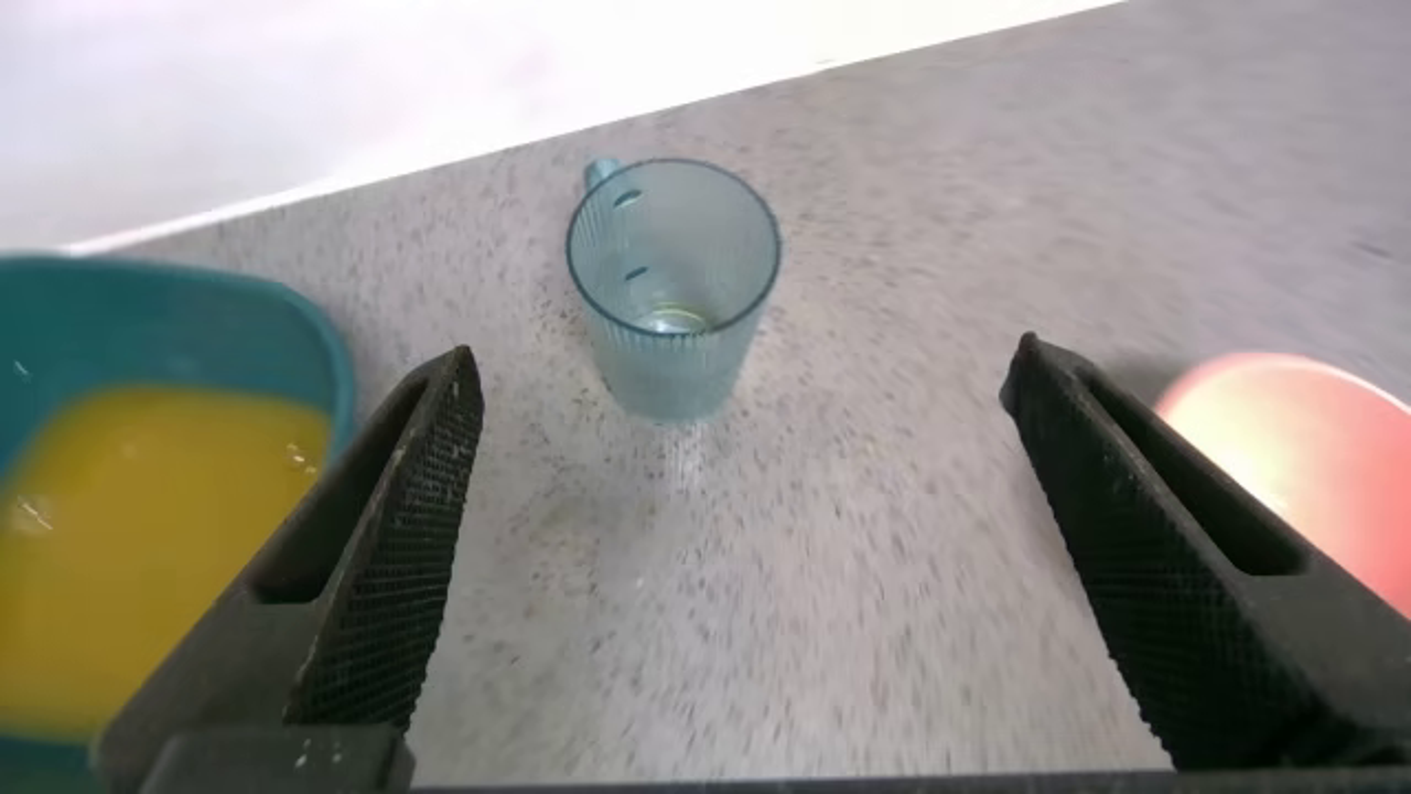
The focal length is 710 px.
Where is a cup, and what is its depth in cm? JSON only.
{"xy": [673, 230], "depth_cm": 33.2}
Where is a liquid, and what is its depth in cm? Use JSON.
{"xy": [155, 484], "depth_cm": 34.9}
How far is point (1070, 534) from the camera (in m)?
0.104
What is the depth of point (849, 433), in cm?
36.9
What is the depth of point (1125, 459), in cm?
9.0
